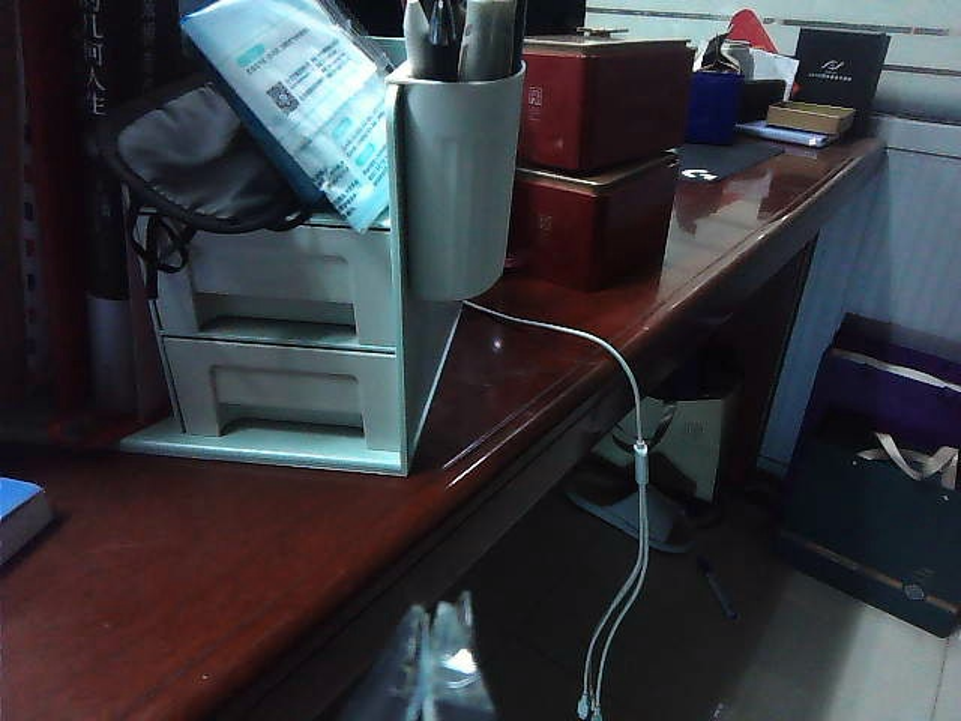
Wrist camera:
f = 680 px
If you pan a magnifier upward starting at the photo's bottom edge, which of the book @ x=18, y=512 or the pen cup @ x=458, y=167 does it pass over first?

The book.

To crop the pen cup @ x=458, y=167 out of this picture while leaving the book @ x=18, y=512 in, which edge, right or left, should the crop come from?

Right.

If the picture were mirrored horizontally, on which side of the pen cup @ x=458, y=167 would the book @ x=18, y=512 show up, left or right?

Right.

